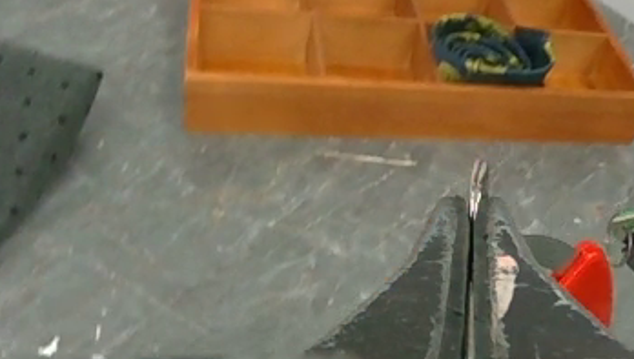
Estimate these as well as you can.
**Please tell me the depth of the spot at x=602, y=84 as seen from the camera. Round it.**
64cm

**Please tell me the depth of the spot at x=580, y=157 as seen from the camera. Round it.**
59cm

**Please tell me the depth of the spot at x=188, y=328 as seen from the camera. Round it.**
45cm

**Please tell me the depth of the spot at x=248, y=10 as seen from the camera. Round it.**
60cm

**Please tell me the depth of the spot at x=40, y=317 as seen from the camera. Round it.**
45cm

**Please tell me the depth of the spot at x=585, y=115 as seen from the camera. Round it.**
58cm

